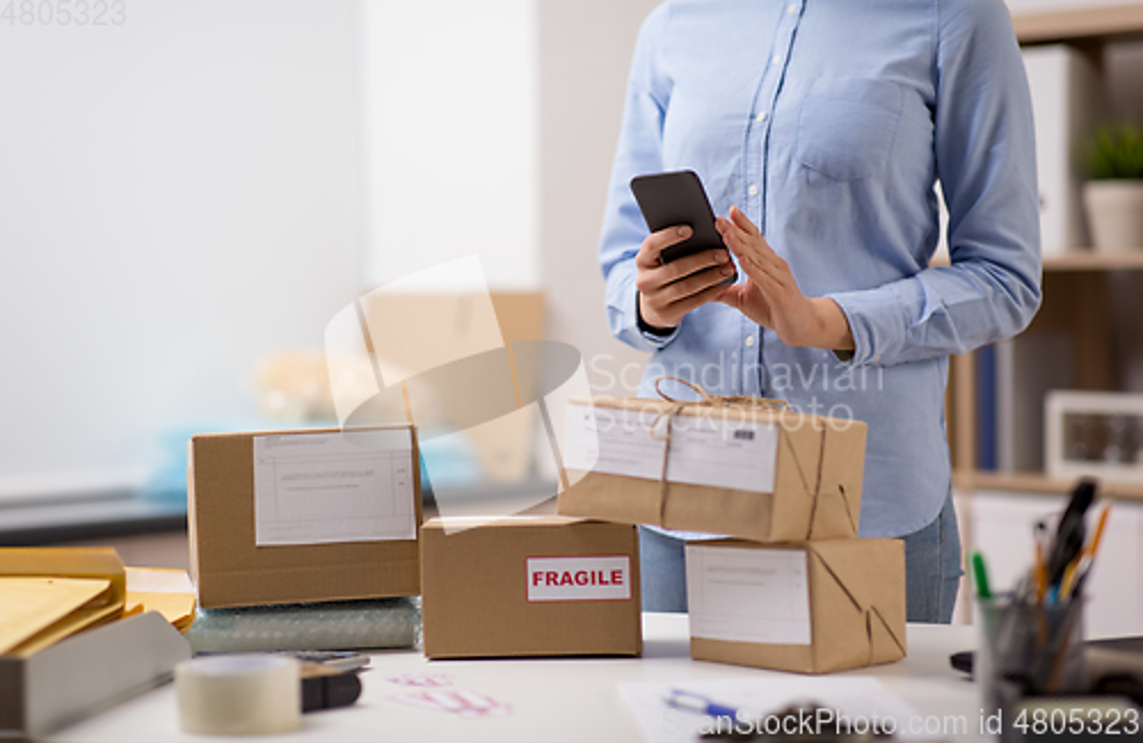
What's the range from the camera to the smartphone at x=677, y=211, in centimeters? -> roughly 154.9 cm
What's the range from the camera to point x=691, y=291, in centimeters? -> roughly 163.2 cm
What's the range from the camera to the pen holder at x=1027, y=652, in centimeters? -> roughly 120.7 cm
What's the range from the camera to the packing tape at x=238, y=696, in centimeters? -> roughly 125.7 cm
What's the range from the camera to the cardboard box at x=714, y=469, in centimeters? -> roughly 141.1 cm
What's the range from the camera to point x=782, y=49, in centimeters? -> roughly 175.8 cm
